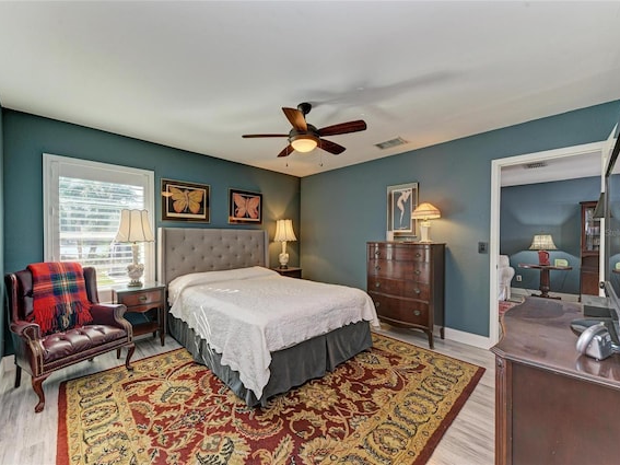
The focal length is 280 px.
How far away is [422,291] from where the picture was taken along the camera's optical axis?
3.44 m

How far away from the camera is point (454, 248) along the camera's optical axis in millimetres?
3743

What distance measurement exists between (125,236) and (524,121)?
182 inches

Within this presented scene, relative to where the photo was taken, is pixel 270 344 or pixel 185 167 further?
pixel 185 167

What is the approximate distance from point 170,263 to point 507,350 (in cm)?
369

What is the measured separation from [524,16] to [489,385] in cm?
275

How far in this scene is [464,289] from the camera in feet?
11.9

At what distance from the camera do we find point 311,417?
80.0 inches

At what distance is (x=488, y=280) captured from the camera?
3.44m

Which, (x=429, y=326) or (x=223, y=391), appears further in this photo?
(x=429, y=326)

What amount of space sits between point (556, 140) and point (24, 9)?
4.40 meters

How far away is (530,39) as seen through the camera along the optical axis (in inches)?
72.8

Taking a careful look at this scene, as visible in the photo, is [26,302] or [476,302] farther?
[476,302]

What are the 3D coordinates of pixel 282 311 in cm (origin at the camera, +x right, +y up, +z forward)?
(-24, -66, 234)

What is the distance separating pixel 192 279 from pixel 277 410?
194 cm

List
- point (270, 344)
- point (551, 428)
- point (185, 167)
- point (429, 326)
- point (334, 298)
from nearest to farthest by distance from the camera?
point (551, 428)
point (270, 344)
point (334, 298)
point (429, 326)
point (185, 167)

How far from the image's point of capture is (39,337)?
206cm

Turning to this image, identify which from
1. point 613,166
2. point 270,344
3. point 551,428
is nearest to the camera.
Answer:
point 551,428

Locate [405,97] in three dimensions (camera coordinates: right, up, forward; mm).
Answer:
(845, 1209, 2569)

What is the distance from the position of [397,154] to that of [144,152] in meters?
3.56

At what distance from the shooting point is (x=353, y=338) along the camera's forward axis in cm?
301

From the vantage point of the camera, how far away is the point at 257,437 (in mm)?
1823

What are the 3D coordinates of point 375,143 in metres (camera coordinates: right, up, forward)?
(0.86, 1.19, 3.80)
